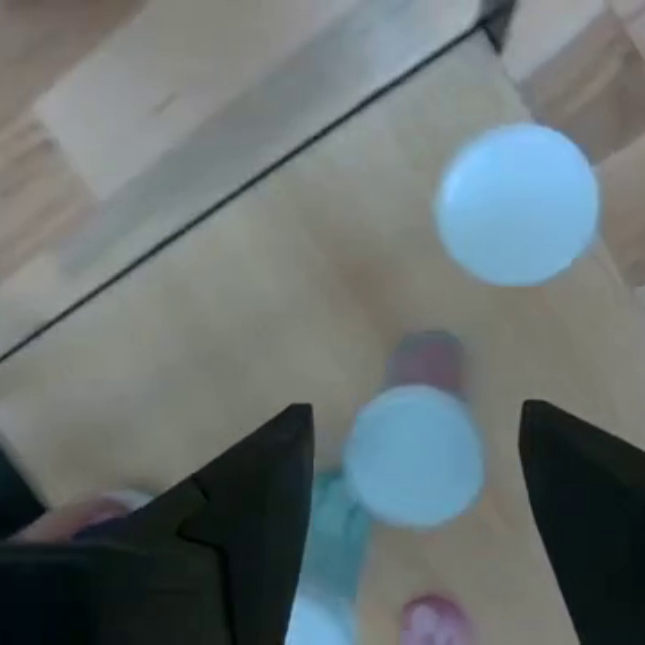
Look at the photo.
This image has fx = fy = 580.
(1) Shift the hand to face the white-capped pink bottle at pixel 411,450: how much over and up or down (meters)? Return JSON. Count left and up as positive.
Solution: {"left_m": 0.001, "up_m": -0.003}
